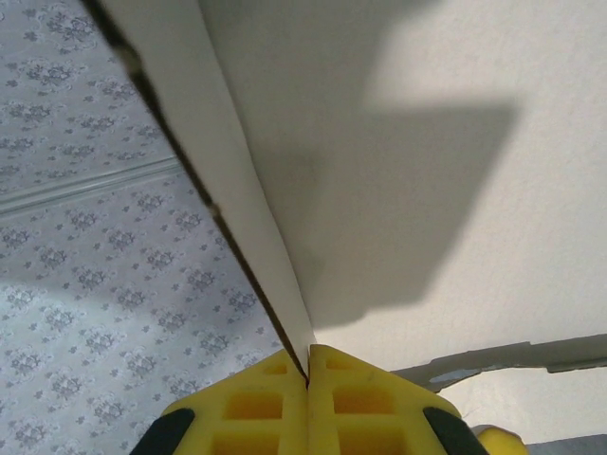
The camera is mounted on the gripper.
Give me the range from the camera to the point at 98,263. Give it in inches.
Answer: It's roughly 27 in from the lens.
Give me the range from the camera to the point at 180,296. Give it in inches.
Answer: It's roughly 26 in from the lens.
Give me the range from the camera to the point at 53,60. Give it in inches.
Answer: It's roughly 18 in from the lens.
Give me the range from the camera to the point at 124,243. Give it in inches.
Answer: It's roughly 27 in from the lens.
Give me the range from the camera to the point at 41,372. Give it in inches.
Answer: It's roughly 25 in from the lens.
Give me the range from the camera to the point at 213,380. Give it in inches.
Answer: It's roughly 25 in from the lens.
